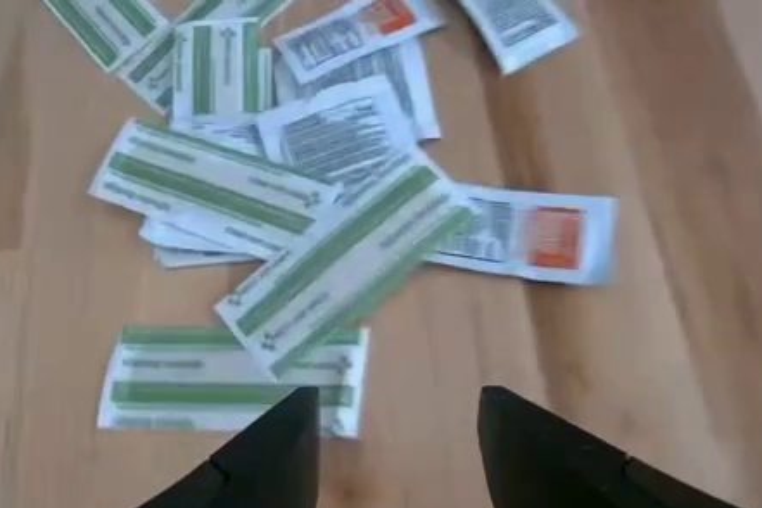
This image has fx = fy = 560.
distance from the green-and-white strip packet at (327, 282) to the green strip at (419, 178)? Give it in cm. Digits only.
4.8
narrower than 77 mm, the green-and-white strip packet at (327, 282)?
Yep
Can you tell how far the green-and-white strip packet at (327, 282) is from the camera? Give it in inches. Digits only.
7.4
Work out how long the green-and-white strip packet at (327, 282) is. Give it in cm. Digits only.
8.8
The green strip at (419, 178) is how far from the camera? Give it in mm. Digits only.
193
